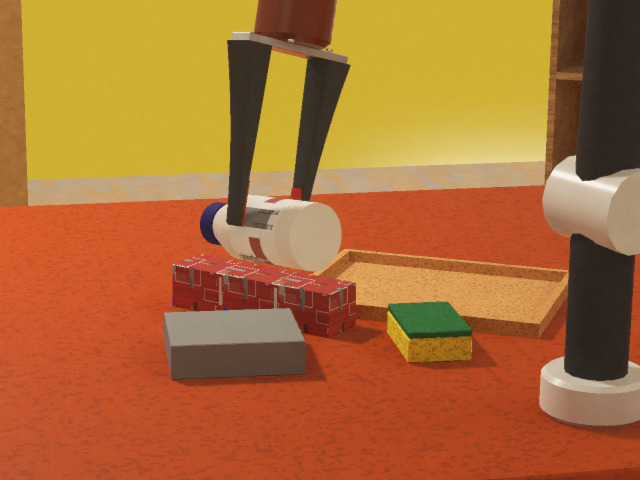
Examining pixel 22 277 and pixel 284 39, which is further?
pixel 22 277

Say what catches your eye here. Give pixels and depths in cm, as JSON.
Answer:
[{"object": "box", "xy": [265, 290], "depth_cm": 153.8}, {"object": "tray", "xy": [458, 283], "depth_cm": 168.2}]

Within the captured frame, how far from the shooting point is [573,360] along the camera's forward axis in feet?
4.29

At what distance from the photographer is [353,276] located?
170.4 centimetres

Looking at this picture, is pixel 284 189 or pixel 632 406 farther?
pixel 284 189

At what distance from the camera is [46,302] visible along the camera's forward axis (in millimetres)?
1612

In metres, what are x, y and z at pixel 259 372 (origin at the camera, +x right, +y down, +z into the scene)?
(-0.052, 0.114, 1.405)

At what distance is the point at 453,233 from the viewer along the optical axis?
189.7 cm

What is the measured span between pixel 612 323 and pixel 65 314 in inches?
21.91

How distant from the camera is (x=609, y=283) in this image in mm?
1279

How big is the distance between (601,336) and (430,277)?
0.43m

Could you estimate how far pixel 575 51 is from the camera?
3.62m

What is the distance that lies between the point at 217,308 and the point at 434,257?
27.9 cm

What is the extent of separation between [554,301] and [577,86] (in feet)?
7.10

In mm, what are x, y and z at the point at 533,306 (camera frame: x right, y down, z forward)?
(211, 66, 1606)

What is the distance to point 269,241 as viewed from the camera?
106.8 centimetres

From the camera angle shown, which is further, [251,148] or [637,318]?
[637,318]

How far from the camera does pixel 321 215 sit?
1.07 m
